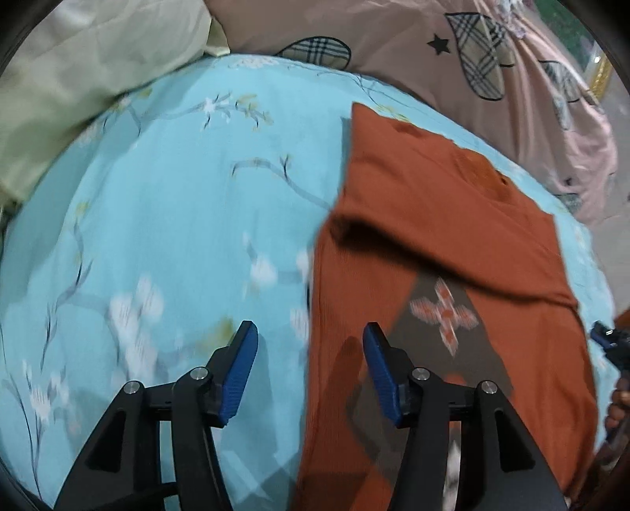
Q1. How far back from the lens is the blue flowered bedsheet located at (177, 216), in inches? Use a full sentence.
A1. The camera is separated from the blue flowered bedsheet located at (177, 216) by 5.8 in.

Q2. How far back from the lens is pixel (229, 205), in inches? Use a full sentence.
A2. The camera is separated from pixel (229, 205) by 6.5 in.

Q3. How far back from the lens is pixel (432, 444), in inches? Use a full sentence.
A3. The camera is separated from pixel (432, 444) by 1.8 in.

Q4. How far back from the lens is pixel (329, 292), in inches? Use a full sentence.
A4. The camera is separated from pixel (329, 292) by 5.6 in.

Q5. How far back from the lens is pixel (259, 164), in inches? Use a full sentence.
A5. The camera is separated from pixel (259, 164) by 7.7 in.

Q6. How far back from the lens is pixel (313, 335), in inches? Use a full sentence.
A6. The camera is separated from pixel (313, 335) by 5.1 in.

